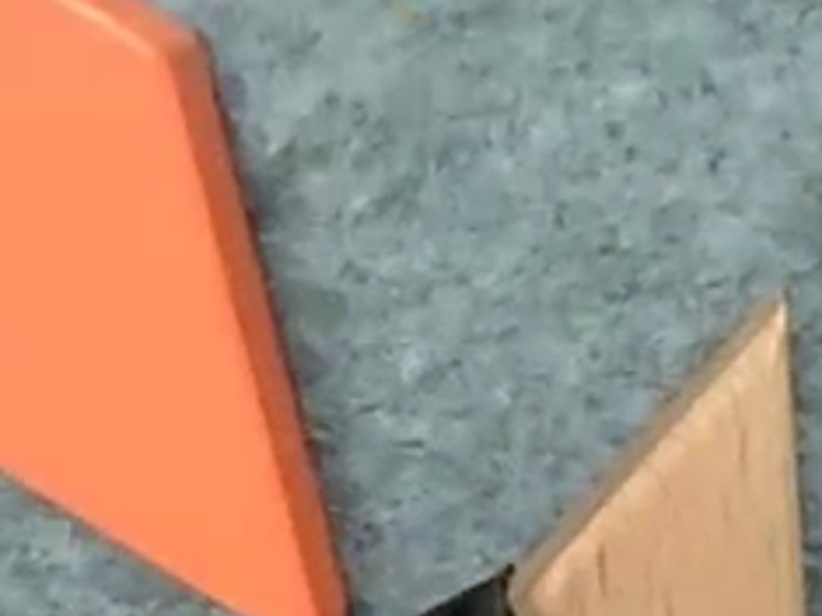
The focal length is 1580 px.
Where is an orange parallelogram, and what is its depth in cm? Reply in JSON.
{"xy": [29, 134], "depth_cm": 11.0}
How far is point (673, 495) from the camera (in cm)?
11.7
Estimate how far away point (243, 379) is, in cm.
11.6
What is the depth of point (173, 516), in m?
0.120
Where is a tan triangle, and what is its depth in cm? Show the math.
Pixel: (659, 603)
Endpoints: (515, 596), (801, 577)
Span in pixels = √((801 − 515)² + (596 − 577)²) = 287 px
Actual span ≈ 2.2 cm
Depth = focal length × actual span ÷ span in pixels = 1580 × 2.2 ÷ 287 = 12.1 cm
